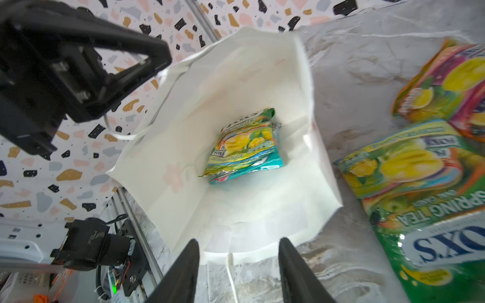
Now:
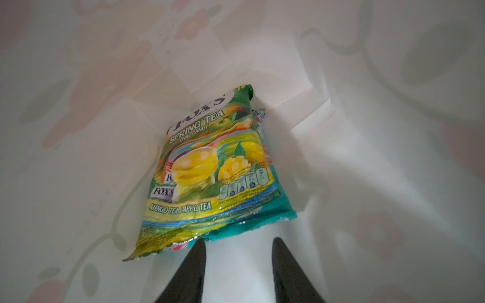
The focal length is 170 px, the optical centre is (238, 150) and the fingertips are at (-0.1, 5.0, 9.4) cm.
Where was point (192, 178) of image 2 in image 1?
[235, 147]
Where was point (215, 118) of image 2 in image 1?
[251, 121]
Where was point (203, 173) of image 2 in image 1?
[241, 145]
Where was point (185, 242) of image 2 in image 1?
[228, 171]
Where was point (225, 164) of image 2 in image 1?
[252, 141]
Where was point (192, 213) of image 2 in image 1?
[233, 159]
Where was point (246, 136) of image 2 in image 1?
[265, 129]
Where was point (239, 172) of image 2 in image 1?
[258, 143]
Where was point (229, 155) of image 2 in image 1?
[255, 137]
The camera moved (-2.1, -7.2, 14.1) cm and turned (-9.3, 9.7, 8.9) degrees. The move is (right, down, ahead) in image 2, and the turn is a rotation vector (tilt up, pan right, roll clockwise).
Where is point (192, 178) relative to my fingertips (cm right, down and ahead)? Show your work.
Same point in image 1: (235, 147)
Lens distortion: small
With the camera's turn undone = (235, 147) rotated by (9.3, -9.7, -8.9) degrees = (203, 122)
Disparity in y = 122 − 178 = -56 px
Pixels from centre = 122 − 150 = -28 px
Depth = (focal length × move down − pixels from centre × move ahead) ÷ disparity = (170 × (-7.2) − (-28) × 14.1) ÷ (-56) = (-1224 − (-394.8)) ÷ (-56) = -829.2 ÷ (-56) = 14.8 cm
Right of the camera ≈ -4.0 cm
Down from the camera ≈ 2.2 cm
From the fingertips = (right, down, depth) − fingertips = (-4.0, 2.2, 14.8) − (-0.1, 5.0, 9.4) = (-3.9, -2.8, 5.4) cm
Between the fingers? no
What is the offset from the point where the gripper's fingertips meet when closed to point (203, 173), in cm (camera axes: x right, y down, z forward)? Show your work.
Same point in image 1: (241, 145)
Lens distortion: small
With the camera's turn undone = (241, 145) rotated by (9.3, -9.7, -8.9) degrees = (209, 119)
Disparity in y = 119 − 173 = -54 px
Pixels from centre = 119 − 150 = -31 px
Depth = (focal length × move down − pixels from centre × move ahead) ÷ disparity = (170 × (-7.2) − (-31) × 14.1) ÷ (-54) = (-1224 − (-437.1)) ÷ (-54) = -786.9 ÷ (-54) = 14.6 cm
Right of the camera ≈ -3.0 cm
Down from the camera ≈ 1.8 cm
From the fingertips = (right, down, depth) − fingertips = (-3.0, 1.8, 14.6) − (-0.1, 5.0, 9.4) = (-2.9, -3.2, 5.2) cm
Between the fingers? no
